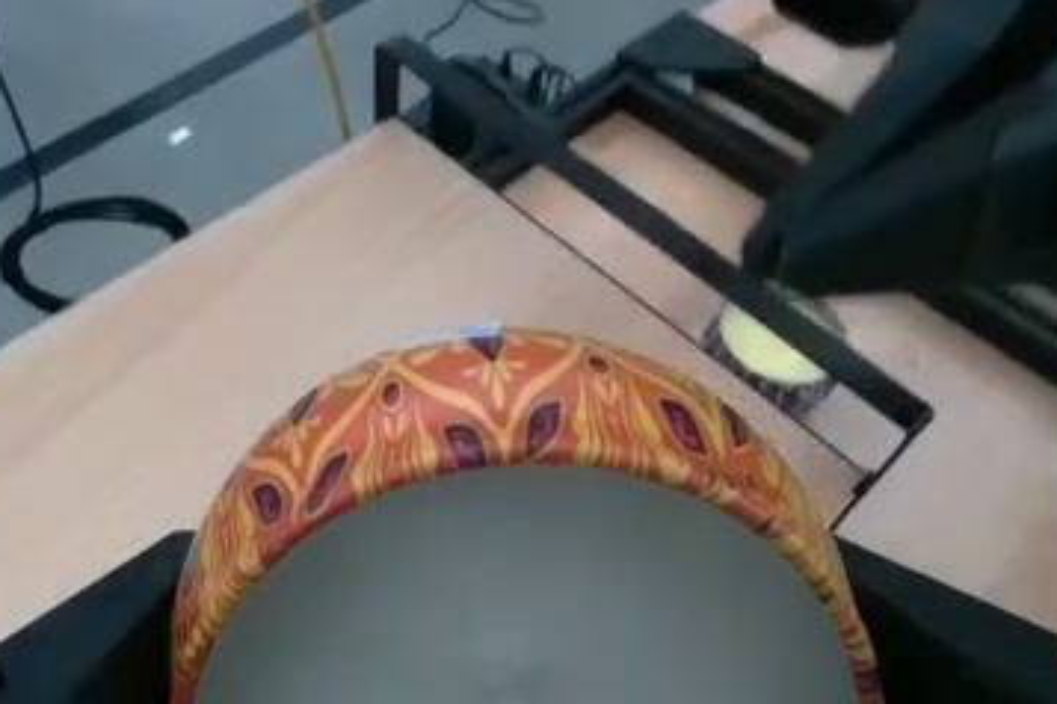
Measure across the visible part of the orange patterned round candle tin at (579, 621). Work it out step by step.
True span ~ 5.7 cm
Opposite edges: (173, 621), (863, 621)
Apparent span = 863 - 173 = 690 px
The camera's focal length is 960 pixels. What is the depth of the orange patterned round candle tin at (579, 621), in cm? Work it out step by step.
Depth = focal length * true span / apparent span = 960 * 5.7 / 690 = 7.9 cm
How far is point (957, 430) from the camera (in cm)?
44.0
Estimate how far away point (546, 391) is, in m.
0.071
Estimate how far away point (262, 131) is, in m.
1.848
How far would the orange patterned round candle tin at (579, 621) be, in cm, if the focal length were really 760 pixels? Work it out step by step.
Depth = focal length * true span / apparent span = 760 * 5.7 / 690 = 6.3 cm
